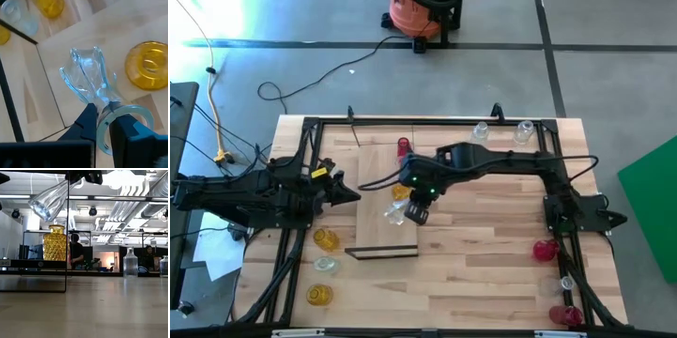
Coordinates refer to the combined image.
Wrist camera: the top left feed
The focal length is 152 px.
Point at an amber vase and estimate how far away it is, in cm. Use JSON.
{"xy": [152, 65], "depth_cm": 19.4}
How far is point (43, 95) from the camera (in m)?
0.379
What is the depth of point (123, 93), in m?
0.291
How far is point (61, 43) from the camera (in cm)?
33.1
